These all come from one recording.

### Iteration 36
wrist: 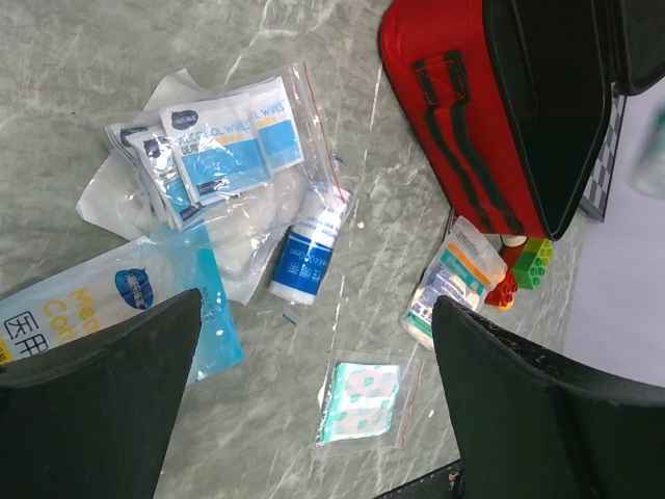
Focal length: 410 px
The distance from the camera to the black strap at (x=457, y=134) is 31.2 cm.
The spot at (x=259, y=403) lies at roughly 28.6 cm from the camera.
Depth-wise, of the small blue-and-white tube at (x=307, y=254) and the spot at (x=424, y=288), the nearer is the small blue-and-white tube at (x=307, y=254).
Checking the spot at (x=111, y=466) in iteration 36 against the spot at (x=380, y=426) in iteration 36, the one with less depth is the spot at (x=111, y=466) in iteration 36.

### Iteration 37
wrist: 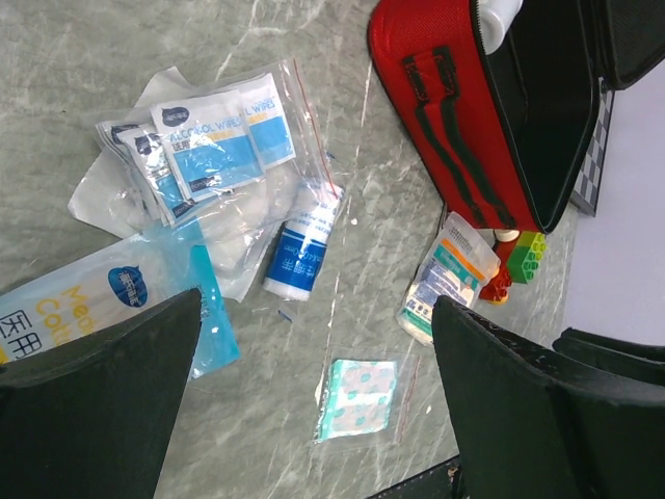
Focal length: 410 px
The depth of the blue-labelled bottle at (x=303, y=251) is 26.2 cm.
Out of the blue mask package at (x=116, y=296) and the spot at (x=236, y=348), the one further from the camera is the spot at (x=236, y=348).
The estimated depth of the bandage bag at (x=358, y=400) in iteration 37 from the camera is 35.5 cm.
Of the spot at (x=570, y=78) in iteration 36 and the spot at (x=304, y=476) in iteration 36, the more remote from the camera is the spot at (x=570, y=78) in iteration 36.

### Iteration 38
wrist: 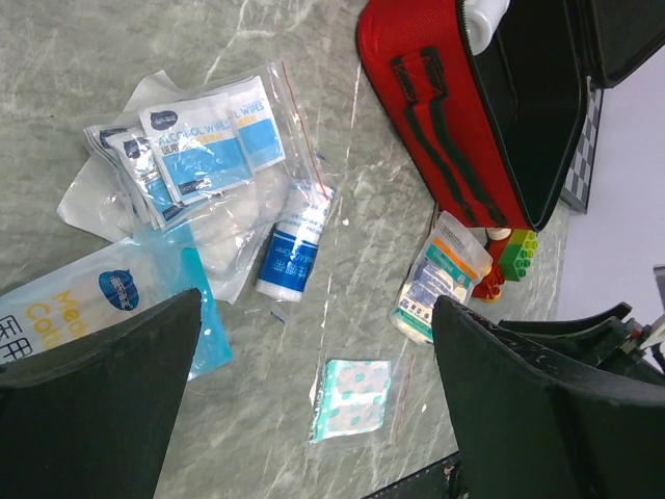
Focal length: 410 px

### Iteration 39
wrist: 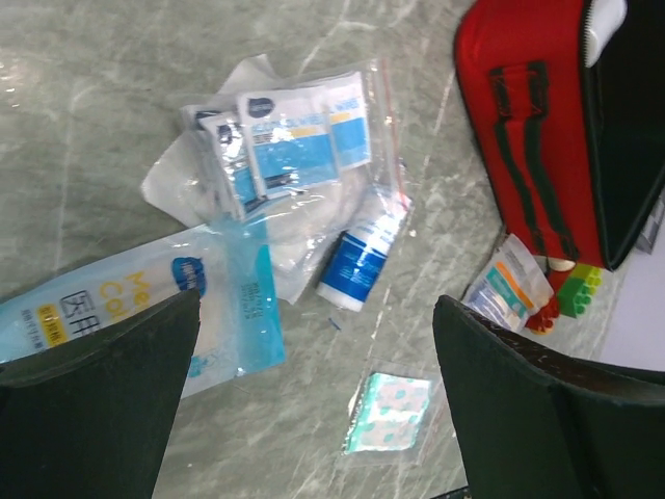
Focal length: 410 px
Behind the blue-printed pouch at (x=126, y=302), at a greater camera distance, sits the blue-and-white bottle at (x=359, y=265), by 7.6 cm.
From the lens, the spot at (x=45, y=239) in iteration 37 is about 19.0 cm away.

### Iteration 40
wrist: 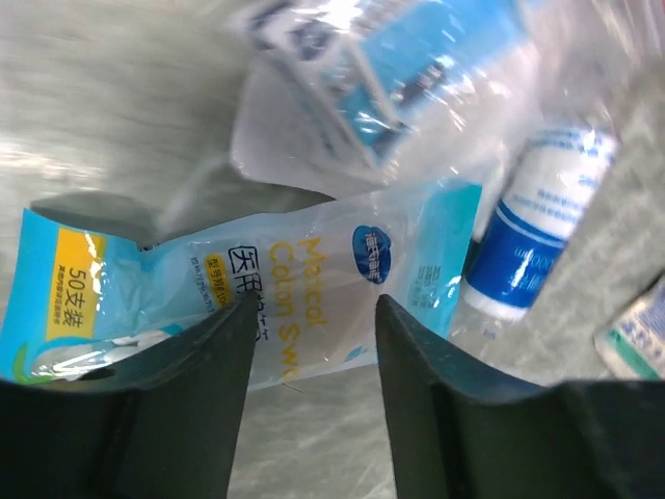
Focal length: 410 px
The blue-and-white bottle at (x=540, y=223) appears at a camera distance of 15.2 cm.
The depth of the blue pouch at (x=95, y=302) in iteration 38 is 19.1 cm.
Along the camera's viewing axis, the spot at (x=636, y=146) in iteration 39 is 45.1 cm out.
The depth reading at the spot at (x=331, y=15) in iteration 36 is 28.4 cm.
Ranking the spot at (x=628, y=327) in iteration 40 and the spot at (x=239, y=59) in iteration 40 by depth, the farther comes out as the spot at (x=628, y=327) in iteration 40.
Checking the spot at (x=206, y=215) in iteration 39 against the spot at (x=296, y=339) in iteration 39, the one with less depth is the spot at (x=206, y=215) in iteration 39.
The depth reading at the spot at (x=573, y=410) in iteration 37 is 6.1 cm.
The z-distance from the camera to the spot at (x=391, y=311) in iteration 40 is 12.2 cm.
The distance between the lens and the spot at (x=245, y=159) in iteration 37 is 22.0 cm.
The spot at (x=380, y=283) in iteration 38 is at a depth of 37.4 cm.
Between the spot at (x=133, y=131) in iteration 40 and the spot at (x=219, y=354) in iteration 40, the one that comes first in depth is the spot at (x=219, y=354) in iteration 40.
